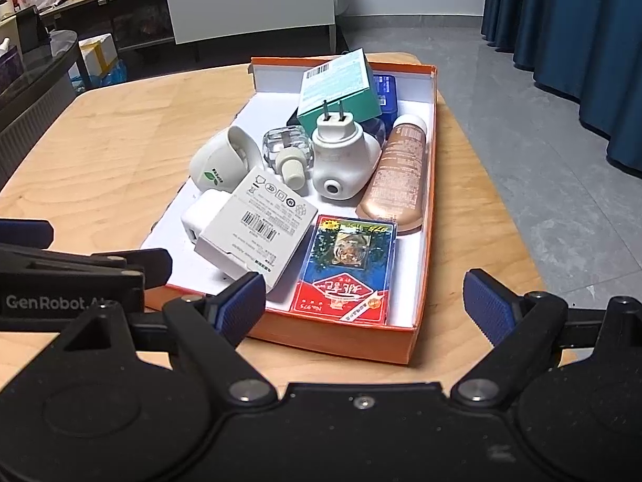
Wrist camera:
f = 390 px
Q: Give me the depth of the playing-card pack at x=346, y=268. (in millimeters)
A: 274
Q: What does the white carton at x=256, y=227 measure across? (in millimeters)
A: 63
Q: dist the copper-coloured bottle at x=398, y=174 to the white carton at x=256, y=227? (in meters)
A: 0.135
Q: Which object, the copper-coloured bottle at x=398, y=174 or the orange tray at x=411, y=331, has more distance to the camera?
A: copper-coloured bottle
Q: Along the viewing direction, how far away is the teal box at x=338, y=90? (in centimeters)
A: 36.4
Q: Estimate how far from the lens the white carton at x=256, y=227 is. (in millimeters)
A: 278
